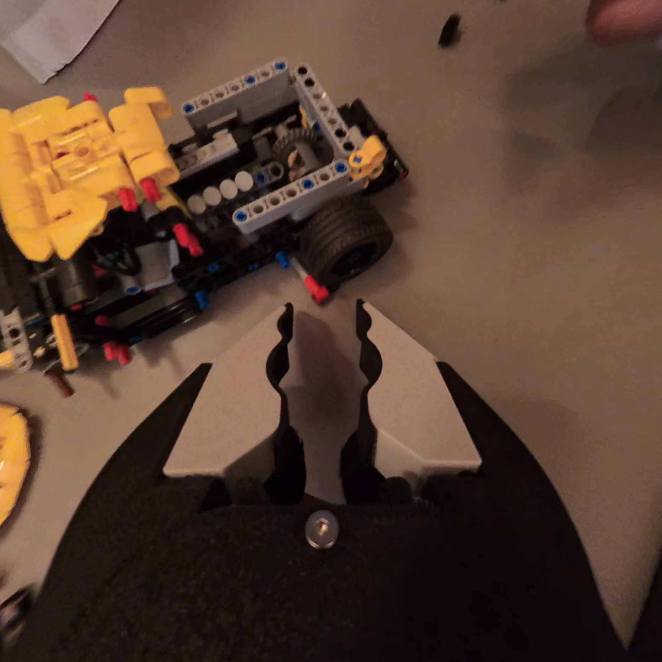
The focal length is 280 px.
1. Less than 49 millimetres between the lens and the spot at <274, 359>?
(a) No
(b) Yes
(a) No
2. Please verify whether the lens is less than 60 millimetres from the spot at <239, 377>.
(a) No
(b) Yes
(a) No
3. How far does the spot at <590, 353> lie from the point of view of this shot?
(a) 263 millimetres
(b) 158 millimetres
(b) 158 millimetres
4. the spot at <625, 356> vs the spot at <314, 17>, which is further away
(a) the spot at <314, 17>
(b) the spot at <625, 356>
(a) the spot at <314, 17>
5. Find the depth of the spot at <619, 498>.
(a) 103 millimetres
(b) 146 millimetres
(b) 146 millimetres
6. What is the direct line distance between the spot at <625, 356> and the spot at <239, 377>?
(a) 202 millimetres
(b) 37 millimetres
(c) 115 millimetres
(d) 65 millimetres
(a) 202 millimetres
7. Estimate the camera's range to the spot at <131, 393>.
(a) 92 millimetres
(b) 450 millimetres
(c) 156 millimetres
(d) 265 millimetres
(c) 156 millimetres
